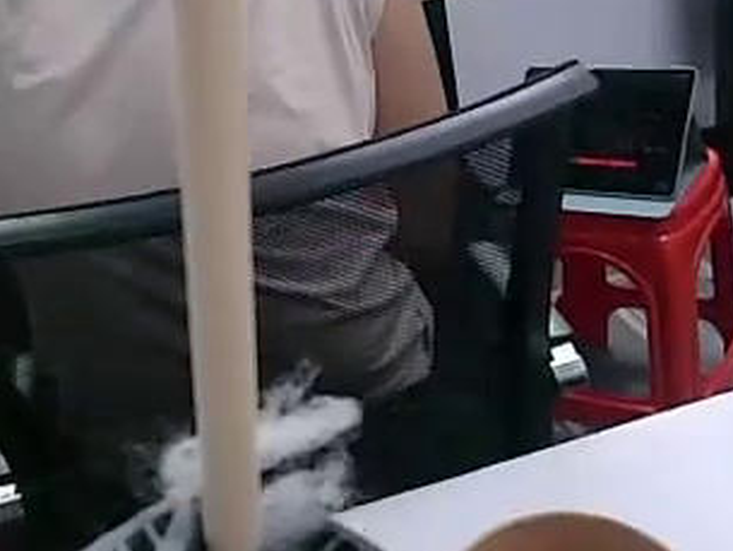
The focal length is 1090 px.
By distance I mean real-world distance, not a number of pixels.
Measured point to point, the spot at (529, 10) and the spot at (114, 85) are 179 cm apart.
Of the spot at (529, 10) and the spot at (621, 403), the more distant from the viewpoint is the spot at (529, 10).
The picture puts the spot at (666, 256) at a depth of 159 cm.
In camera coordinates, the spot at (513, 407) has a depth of 95 cm.
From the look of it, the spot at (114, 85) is 87 cm from the camera.
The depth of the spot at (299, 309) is 84 cm.
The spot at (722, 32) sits 247 cm from the camera.
